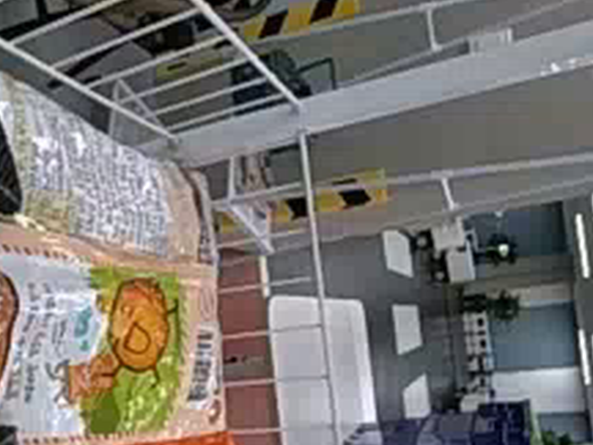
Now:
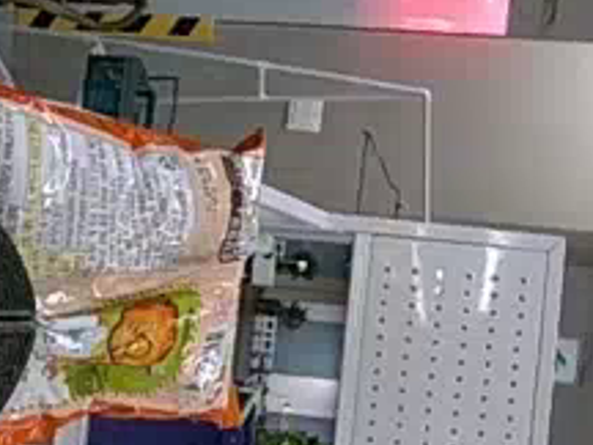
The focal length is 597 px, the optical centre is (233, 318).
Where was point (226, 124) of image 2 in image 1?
hidden
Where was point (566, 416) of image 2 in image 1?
out of view
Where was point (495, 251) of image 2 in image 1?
out of view
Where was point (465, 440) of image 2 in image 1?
out of view
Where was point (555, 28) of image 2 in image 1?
out of view
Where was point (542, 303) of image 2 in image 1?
out of view
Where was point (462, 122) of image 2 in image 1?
out of view
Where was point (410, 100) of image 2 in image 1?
out of view
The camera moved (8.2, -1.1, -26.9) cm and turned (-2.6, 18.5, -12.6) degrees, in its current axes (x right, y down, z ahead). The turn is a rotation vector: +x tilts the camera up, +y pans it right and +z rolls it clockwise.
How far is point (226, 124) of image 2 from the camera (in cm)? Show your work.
In image 1: hidden, so can't triangulate
Estimated depth ≈ 221.5 cm
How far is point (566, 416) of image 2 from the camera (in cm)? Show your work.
In image 1: out of view, so can't triangulate
Estimated depth ≈ 304.7 cm
